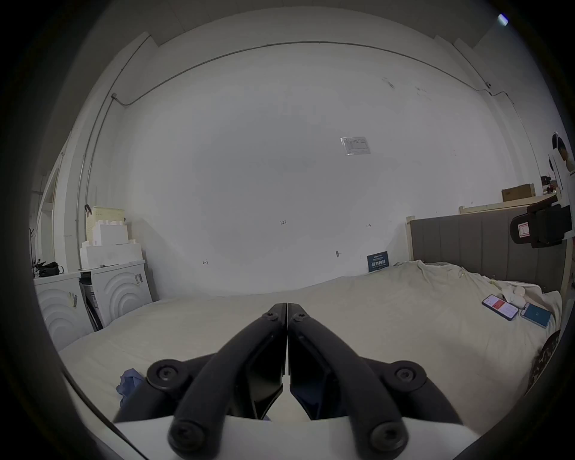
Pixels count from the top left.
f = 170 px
What's the distance from my viewpoint to pixel [222, 248] in cm? No need to be exact.
about 119 cm
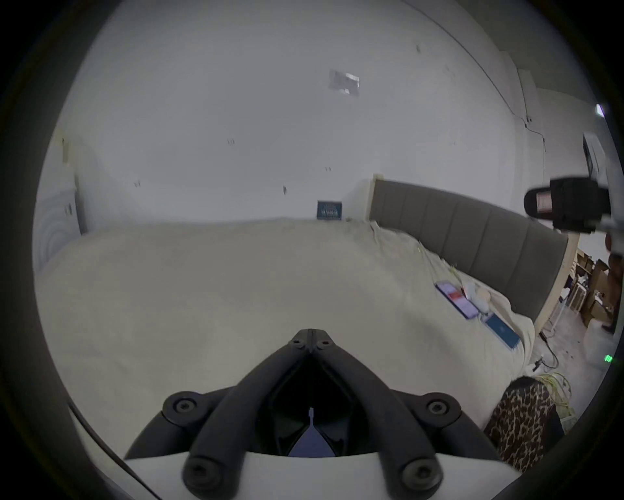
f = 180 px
What's the distance from my viewpoint to pixel [241, 231] in cm? No need to be exact.
about 82 cm
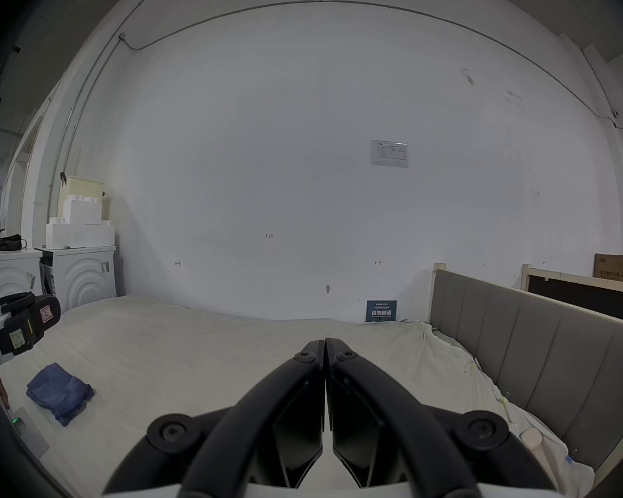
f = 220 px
What's the distance from my viewpoint to pixel [389, 105] in cm? No need to be exact.
about 111 cm
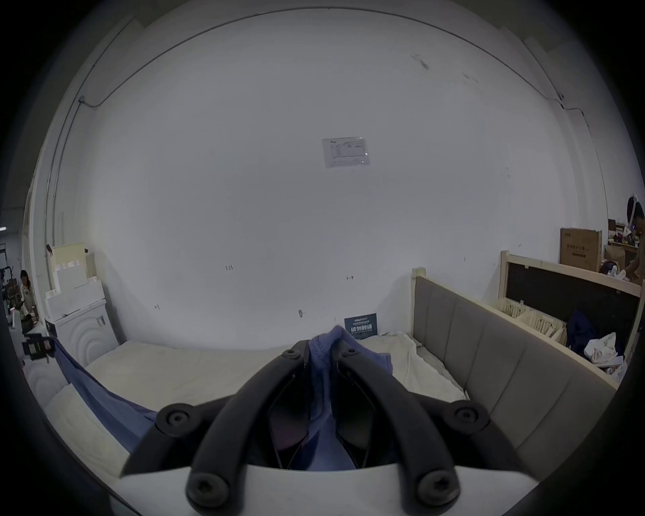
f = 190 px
What's the distance from my viewpoint to pixel [293, 237] in cm? No need to be exact.
about 91 cm
